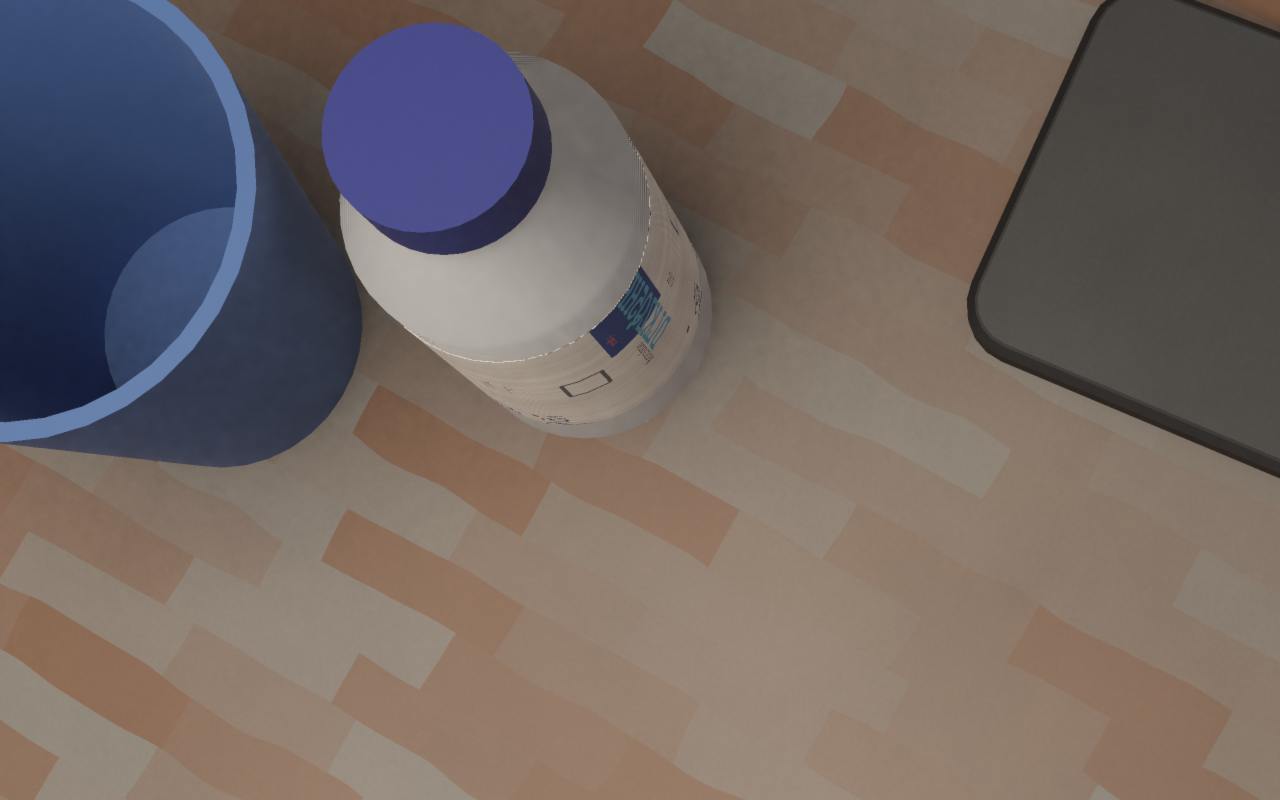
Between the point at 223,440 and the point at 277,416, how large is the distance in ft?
0.040

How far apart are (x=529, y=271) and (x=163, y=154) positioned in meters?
0.113

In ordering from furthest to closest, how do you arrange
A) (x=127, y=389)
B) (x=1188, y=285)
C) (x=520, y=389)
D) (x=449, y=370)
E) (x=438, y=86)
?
(x=449, y=370)
(x=1188, y=285)
(x=520, y=389)
(x=127, y=389)
(x=438, y=86)

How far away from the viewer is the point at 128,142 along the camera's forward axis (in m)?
0.434

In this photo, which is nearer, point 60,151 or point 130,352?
point 60,151

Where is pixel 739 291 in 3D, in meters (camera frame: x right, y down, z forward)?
(0.018, -0.020, 0.451)

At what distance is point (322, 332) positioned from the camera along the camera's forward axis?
426 mm

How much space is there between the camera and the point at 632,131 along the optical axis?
1.508ft

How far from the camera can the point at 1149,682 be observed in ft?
1.399

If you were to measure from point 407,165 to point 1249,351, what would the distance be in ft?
0.546

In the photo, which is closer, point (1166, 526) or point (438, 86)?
point (438, 86)

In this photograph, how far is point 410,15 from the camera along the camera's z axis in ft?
1.546

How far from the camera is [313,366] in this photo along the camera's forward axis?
1.407 ft

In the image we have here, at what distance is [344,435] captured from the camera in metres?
0.458

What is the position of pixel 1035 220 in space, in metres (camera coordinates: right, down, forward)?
(0.071, -0.032, 0.436)

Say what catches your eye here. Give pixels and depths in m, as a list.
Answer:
- bottle (515,229): 0.348 m

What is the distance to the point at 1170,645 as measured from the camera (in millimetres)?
427

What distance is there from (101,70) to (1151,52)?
0.604 ft
